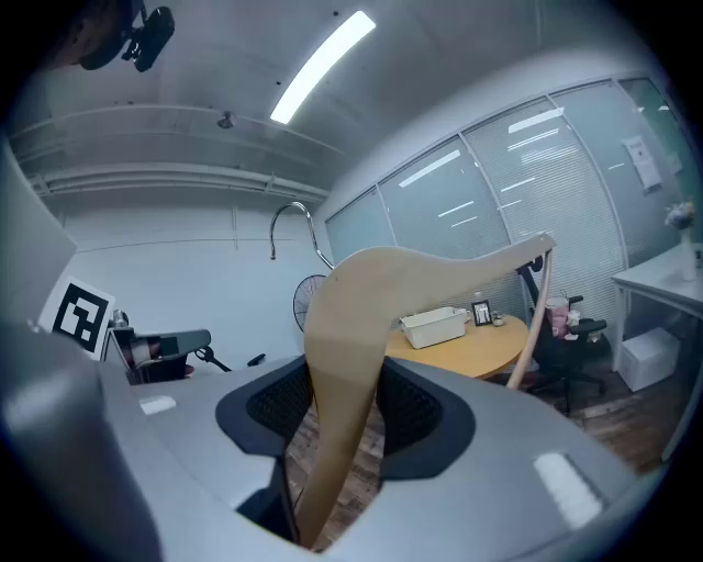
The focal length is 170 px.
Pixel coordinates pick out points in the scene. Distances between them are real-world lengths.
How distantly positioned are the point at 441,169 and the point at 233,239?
2.48 m

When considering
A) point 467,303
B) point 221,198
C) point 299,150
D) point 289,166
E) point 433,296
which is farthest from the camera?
point 289,166

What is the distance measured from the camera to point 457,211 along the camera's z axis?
1.30 metres

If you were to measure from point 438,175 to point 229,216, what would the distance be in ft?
8.27

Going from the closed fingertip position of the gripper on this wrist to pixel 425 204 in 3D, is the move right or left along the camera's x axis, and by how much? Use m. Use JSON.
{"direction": "right", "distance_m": 0.752}

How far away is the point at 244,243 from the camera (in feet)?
6.27

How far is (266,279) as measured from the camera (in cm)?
198.8

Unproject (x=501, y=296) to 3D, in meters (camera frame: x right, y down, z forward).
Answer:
(1.284, 0.163, 1.125)

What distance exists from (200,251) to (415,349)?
2.35 m

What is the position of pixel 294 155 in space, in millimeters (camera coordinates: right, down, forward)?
(-801, -1765, 2009)

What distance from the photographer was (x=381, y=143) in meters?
1.67

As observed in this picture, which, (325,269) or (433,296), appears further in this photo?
(325,269)

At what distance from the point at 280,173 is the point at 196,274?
6.363 feet

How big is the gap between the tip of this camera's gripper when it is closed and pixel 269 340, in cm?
207.3

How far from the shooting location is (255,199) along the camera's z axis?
7.013 feet

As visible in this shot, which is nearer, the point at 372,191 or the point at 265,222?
the point at 372,191

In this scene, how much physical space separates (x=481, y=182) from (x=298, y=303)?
2.11 meters

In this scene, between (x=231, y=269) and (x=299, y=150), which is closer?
(x=231, y=269)

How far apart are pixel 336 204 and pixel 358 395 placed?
8.254 ft

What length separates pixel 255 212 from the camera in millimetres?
2098

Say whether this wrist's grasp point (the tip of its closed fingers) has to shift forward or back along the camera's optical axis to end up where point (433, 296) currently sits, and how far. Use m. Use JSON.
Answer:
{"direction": "back", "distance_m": 0.021}

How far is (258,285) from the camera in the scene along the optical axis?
190.1 cm

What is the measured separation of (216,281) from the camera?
1.60m

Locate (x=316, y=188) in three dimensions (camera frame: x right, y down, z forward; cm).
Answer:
(-49.0, -130.4, 222.1)

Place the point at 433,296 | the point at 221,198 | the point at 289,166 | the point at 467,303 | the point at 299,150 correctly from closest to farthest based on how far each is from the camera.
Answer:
the point at 433,296 → the point at 467,303 → the point at 221,198 → the point at 299,150 → the point at 289,166

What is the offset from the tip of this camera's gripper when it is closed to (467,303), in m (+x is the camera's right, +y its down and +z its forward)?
(1.074, 0.183, 1.224)

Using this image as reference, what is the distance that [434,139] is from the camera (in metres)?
1.27
